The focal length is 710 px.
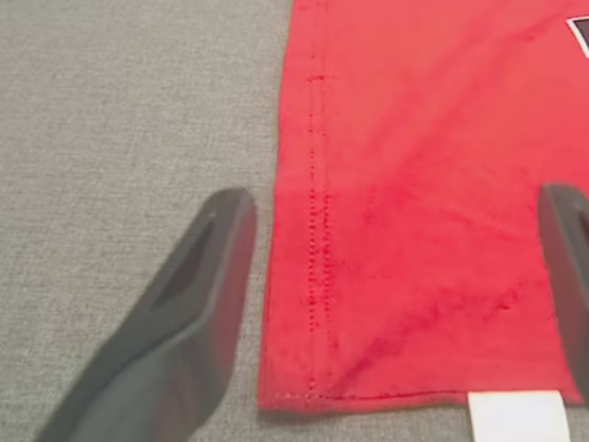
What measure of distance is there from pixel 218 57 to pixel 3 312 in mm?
146

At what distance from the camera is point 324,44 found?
33.0 cm

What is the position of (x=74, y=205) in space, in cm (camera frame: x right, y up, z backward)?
(-7.5, 0.6, -26.0)

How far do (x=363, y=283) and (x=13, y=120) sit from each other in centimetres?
15.8

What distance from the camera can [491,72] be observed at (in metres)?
0.31

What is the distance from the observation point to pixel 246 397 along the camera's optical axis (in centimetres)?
21.0

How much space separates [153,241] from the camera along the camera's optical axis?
246mm

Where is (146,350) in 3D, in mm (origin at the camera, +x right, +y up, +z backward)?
(-15, -13, -82)

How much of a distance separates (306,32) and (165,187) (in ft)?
0.39

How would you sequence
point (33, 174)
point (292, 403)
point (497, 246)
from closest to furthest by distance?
1. point (292, 403)
2. point (497, 246)
3. point (33, 174)

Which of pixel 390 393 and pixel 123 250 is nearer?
pixel 390 393

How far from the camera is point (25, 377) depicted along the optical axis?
0.22 metres

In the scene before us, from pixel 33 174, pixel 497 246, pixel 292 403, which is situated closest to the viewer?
pixel 292 403

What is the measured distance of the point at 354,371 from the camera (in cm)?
20.8

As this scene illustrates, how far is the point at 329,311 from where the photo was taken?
8.80 inches

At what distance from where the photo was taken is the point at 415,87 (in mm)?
302

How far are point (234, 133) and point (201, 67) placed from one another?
0.173 ft

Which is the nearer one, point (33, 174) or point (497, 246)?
point (497, 246)

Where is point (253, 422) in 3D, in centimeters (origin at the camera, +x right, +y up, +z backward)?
(-1.0, -5.3, -20.6)

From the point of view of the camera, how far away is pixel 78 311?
0.756 feet

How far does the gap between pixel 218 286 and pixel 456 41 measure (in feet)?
0.89

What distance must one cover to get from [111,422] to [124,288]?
0.16m

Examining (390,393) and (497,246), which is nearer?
(390,393)
